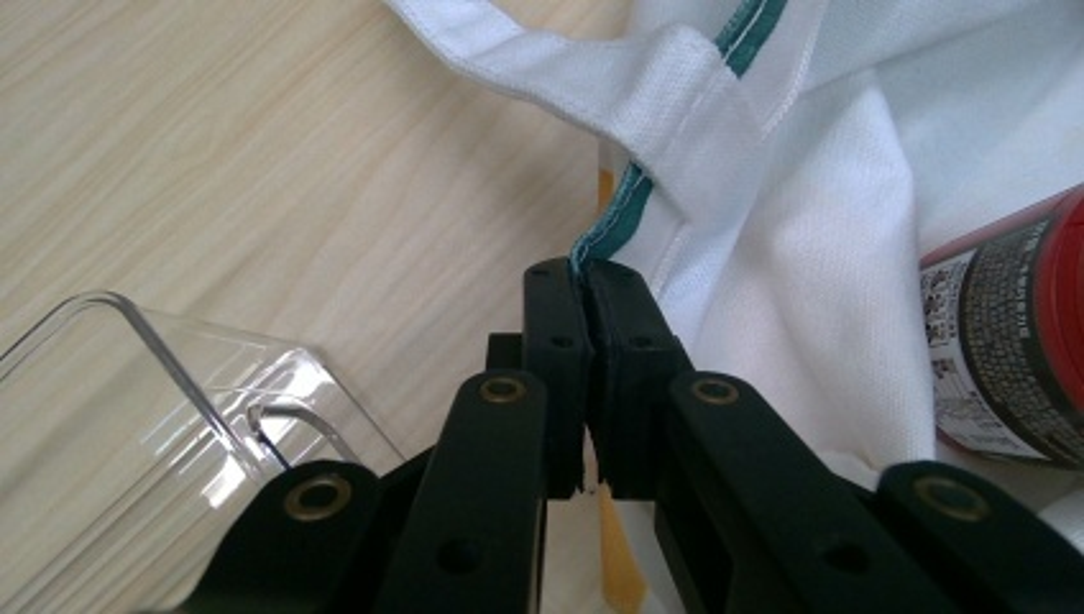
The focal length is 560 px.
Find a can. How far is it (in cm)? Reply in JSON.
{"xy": [1003, 277], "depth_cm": 11.6}
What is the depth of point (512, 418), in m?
0.070
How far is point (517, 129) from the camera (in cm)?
18.7
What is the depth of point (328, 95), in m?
0.196
